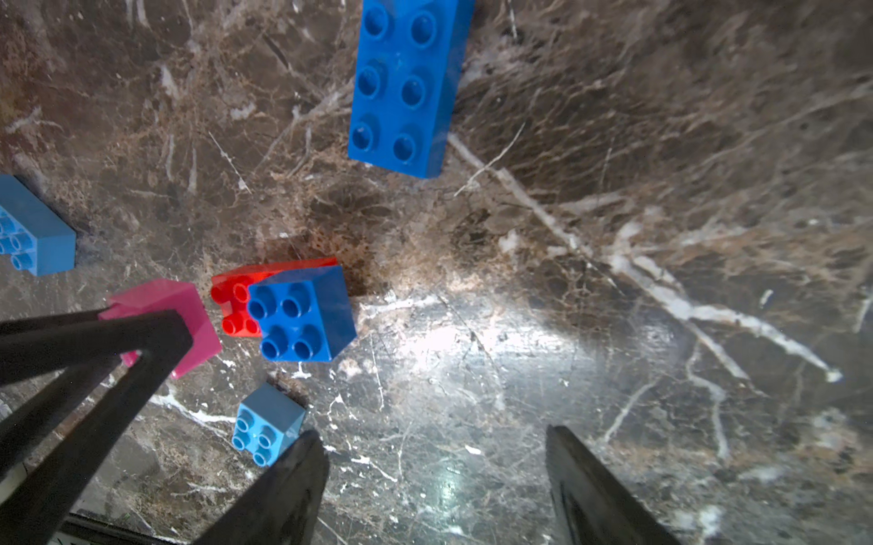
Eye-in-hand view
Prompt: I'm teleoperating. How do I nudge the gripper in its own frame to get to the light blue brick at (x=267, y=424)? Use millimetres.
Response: 97 mm to the left, 64 mm down and 56 mm forward

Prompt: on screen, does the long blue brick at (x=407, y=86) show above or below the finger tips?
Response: above

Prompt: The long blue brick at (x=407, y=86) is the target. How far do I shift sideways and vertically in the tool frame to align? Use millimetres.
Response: 10 mm to the left and 94 mm up

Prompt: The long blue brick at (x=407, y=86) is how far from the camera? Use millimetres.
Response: ~99 mm

